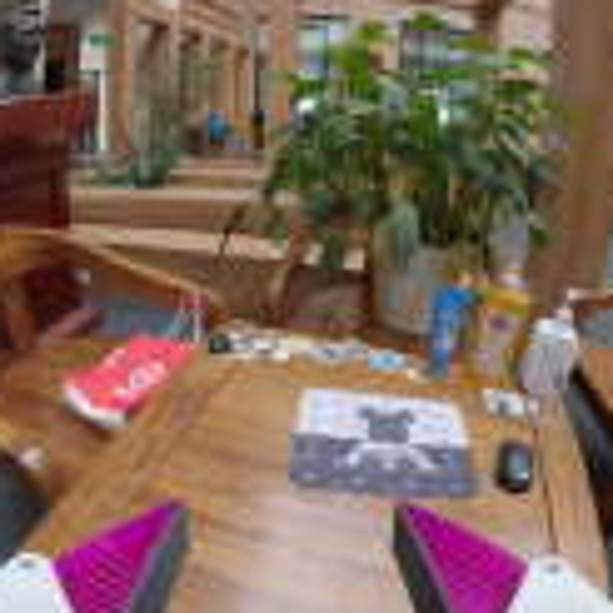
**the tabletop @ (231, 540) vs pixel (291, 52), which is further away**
pixel (291, 52)

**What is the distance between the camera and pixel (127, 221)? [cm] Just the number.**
248.7

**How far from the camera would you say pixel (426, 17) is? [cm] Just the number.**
85.7

